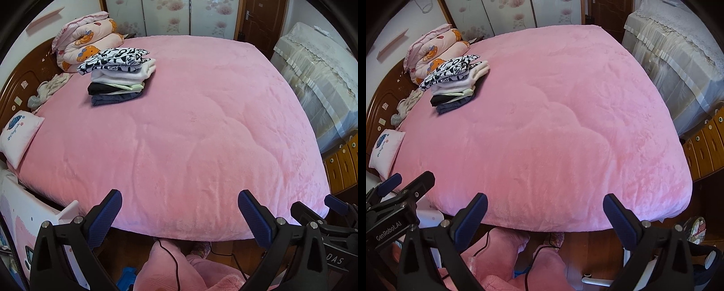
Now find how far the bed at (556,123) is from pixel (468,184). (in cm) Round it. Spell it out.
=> Thirty-six centimetres
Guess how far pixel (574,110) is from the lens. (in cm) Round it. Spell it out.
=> Forty-seven centimetres
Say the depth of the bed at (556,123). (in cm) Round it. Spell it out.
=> Forty-five centimetres
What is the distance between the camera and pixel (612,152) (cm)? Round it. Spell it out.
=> Thirty-eight centimetres
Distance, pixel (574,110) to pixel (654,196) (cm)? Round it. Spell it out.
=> Forty-one centimetres
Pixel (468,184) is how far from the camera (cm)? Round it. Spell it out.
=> Forty centimetres
